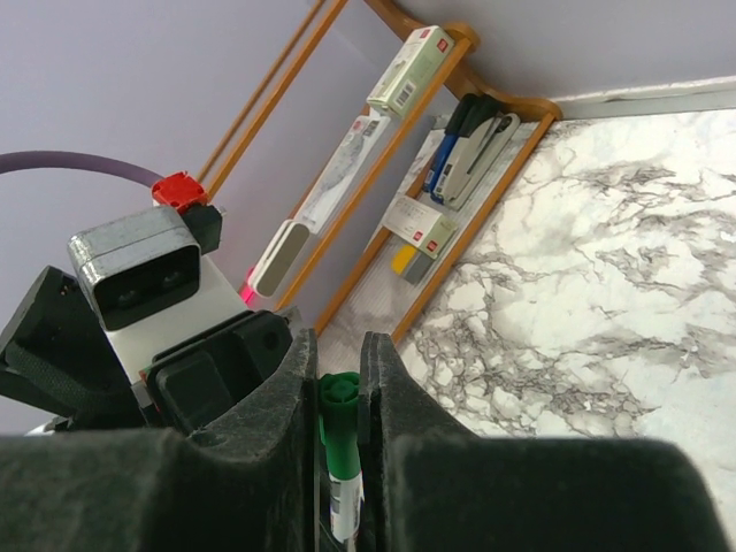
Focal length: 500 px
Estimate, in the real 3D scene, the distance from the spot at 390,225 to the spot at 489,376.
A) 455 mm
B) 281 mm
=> B
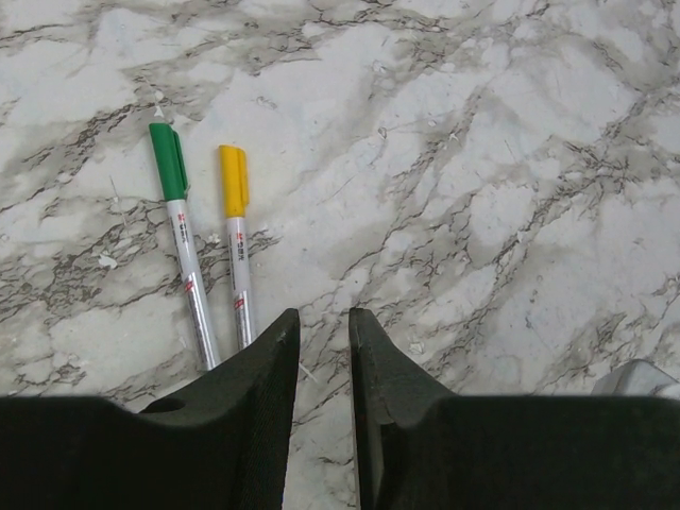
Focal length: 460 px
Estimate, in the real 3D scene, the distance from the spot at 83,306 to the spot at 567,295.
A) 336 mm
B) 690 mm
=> A
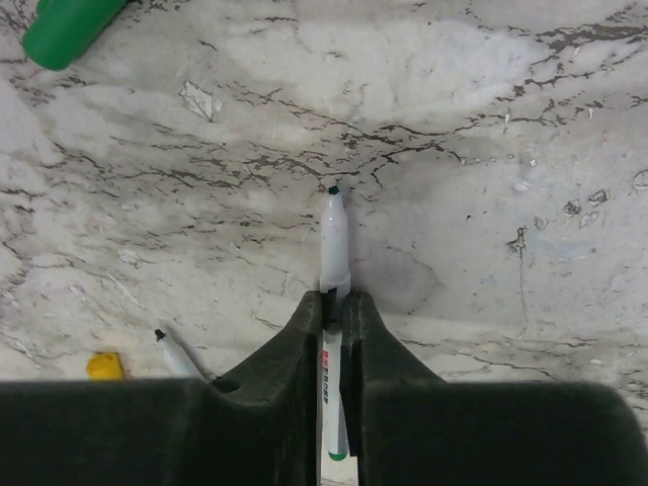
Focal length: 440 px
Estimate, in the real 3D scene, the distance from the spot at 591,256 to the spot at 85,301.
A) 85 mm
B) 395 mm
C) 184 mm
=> C
